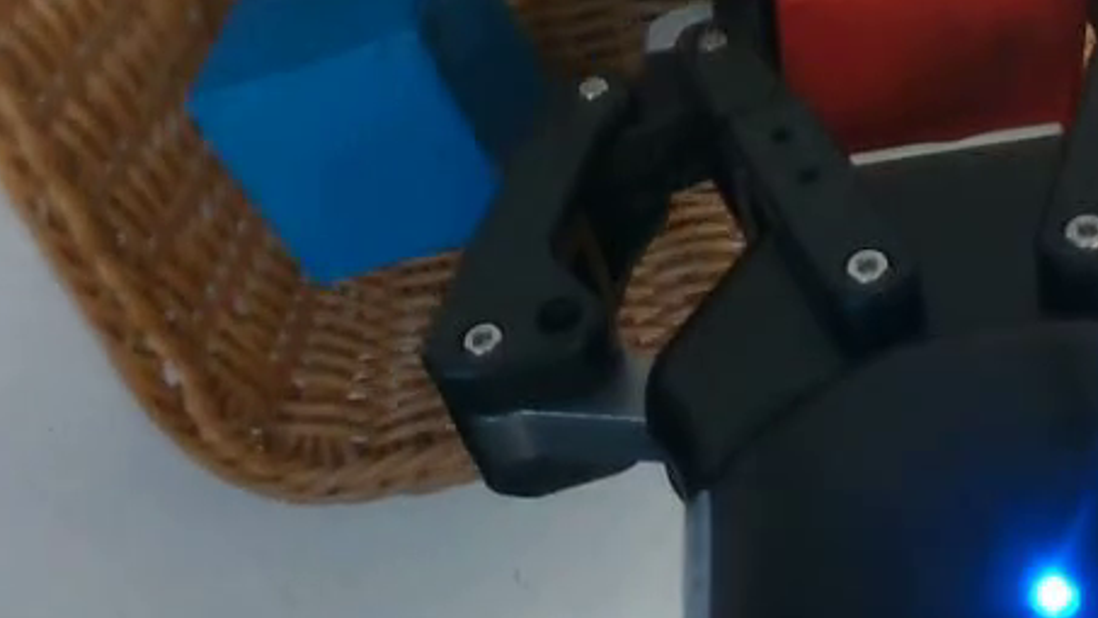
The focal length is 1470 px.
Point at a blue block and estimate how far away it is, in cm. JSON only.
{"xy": [364, 90], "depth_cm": 27.6}
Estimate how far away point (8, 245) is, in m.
0.386
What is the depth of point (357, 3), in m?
0.288
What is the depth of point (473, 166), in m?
0.285
